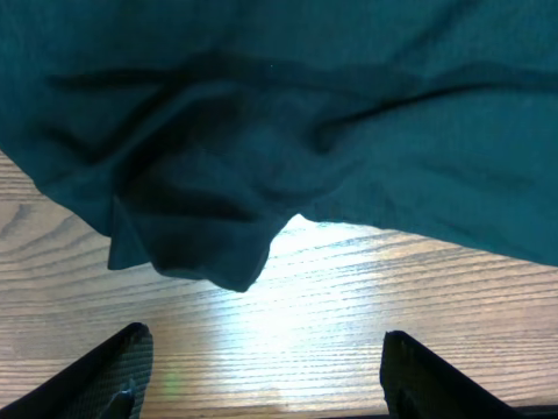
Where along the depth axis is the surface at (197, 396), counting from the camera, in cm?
About 28.9 centimetres from the camera.

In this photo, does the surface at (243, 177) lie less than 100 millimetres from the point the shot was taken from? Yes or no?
No

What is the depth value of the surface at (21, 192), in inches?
It's 7.8 inches away.

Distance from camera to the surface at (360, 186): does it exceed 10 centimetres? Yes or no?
Yes

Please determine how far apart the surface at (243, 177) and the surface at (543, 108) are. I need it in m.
0.162 metres

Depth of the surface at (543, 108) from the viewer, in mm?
201 millimetres.

